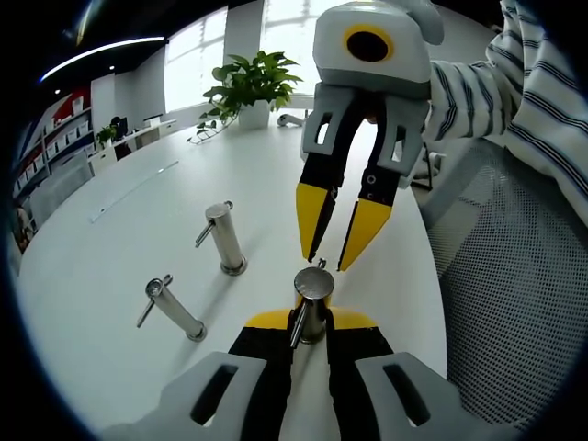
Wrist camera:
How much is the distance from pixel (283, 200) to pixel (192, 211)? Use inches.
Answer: 5.3
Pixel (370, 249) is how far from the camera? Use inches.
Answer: 7.9
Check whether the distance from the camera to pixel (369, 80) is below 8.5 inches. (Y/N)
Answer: Y
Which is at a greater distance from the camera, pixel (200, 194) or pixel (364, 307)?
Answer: pixel (200, 194)
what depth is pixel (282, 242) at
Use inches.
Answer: 8.1
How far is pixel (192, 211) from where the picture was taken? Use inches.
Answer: 9.6
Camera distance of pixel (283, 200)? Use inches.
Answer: 10.7
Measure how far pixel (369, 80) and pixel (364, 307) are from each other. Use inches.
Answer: 6.7
